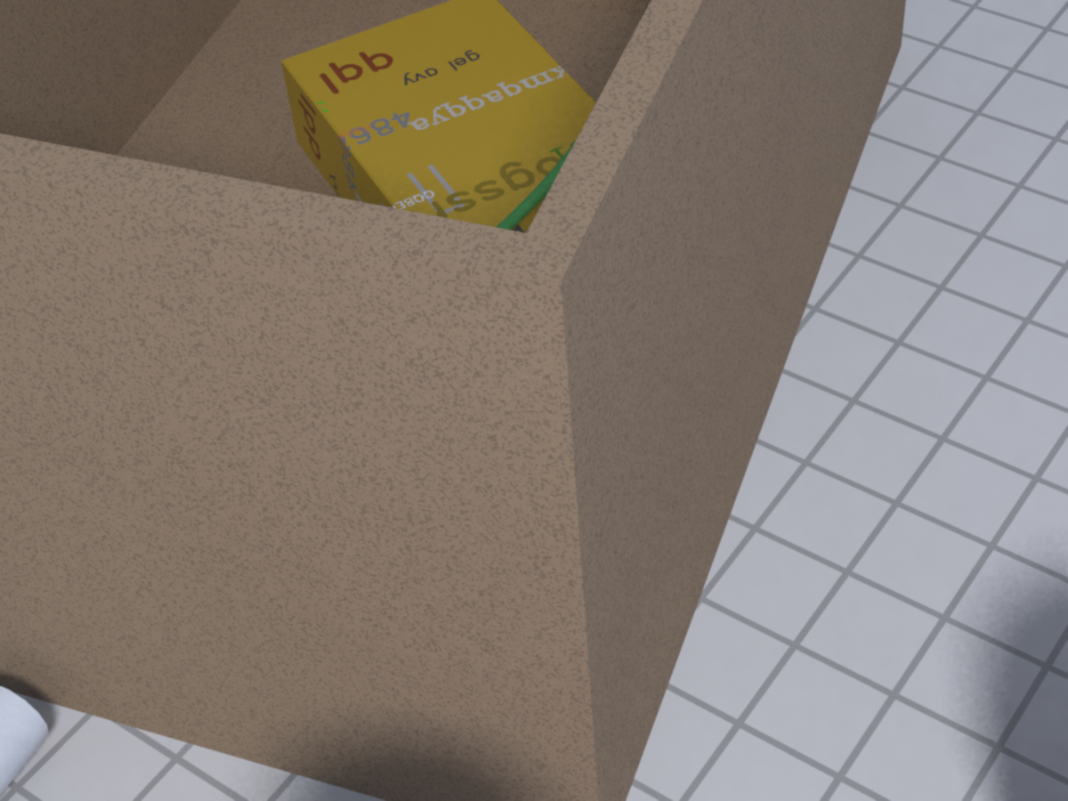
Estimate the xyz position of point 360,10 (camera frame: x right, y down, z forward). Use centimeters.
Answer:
(-7.7, -17.3, 78.7)

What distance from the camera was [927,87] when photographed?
2.388 feet

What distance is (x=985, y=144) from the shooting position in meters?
0.700

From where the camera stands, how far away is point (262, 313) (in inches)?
14.74

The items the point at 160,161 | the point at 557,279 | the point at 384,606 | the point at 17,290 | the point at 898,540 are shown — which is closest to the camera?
the point at 557,279

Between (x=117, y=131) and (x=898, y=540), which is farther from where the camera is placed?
(x=117, y=131)

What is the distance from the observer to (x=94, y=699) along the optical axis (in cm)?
53.2

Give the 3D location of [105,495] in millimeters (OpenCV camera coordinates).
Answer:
(-108, 24, 448)

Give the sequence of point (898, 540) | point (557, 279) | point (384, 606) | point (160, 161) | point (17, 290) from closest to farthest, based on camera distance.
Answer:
1. point (557, 279)
2. point (17, 290)
3. point (384, 606)
4. point (898, 540)
5. point (160, 161)

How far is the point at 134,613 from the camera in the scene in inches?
19.14

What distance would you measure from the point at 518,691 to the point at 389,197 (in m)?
0.241

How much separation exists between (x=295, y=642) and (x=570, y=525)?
11.1cm

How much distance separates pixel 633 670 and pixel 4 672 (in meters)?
0.197

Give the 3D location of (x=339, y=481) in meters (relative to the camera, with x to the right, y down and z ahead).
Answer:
(-0.045, 0.019, 0.408)

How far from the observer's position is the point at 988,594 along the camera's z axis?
550 mm

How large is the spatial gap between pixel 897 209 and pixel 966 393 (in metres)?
0.098

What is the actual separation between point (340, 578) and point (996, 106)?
1.308 ft

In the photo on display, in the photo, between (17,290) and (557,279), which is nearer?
(557,279)

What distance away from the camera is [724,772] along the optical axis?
513 mm

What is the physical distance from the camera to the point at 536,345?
1.154 feet

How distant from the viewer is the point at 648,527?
460mm

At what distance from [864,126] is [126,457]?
1.202 feet
